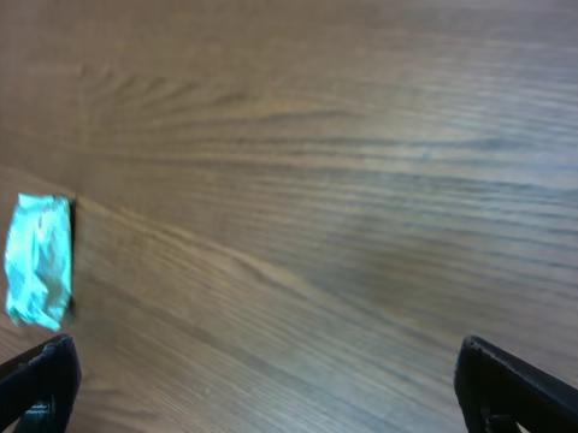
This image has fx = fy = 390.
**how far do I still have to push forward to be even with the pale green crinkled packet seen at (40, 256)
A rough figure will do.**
9 inches.

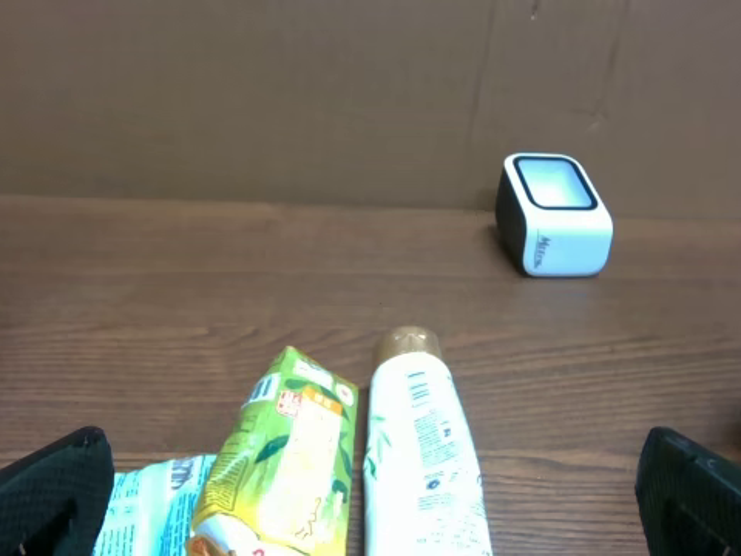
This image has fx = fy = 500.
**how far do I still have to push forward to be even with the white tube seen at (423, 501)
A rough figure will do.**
4 inches.

